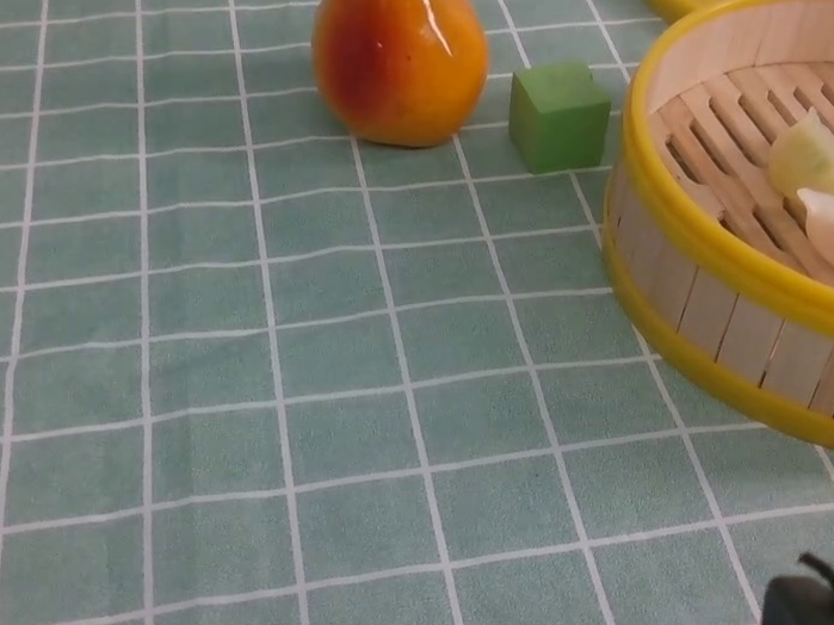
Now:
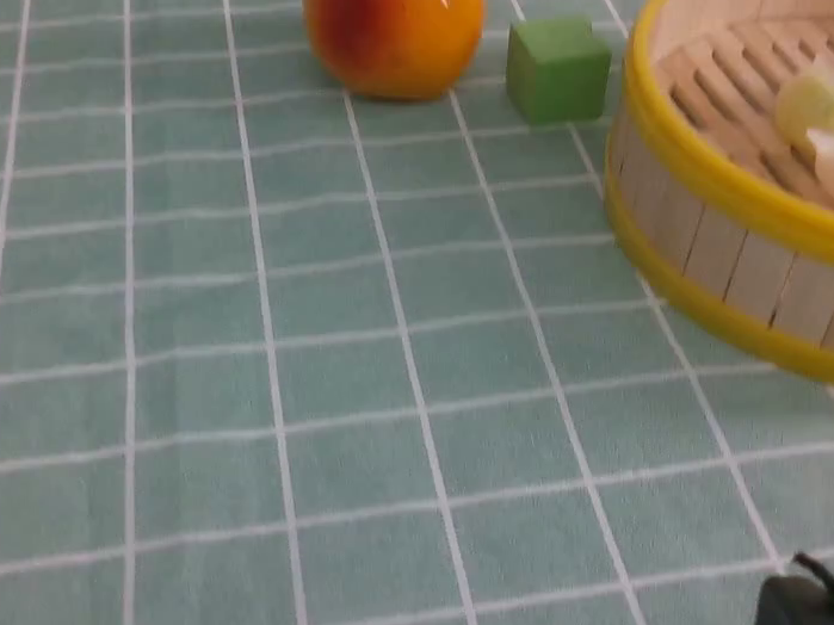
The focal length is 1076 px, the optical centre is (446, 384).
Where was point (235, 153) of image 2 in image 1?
[246, 202]
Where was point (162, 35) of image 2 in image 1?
[174, 77]
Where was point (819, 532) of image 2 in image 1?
hidden
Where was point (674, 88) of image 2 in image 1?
[671, 139]
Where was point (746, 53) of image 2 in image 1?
[742, 101]
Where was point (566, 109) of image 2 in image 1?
[566, 157]
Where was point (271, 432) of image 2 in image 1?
[281, 492]
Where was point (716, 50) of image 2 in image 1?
[713, 99]
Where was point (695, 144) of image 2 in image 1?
[687, 206]
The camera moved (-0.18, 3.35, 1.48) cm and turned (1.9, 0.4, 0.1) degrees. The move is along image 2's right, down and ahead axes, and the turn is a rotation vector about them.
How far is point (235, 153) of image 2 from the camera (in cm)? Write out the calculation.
Match in image 1: (246, 202)
Lens distortion: small
Corrected for the turn = (246, 202) rotated by (-1.9, -0.4, -0.1) degrees = (239, 239)
Shift in y = 239 - 153 = 86 px
Pixels from centre = 239 - 384 = -145 px
Depth = (focal length * move down - pixels from centre * move ahead) / shift = (1076 * 3.35 - (-145) * 1.48) / 86 = (3604.6 - (-214.6)) / 86 = 3819.2 / 86 = 44.4 cm
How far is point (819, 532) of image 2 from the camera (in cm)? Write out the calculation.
Match in image 1: hidden, so can't triangulate
Estimated depth ≈ 32.7 cm
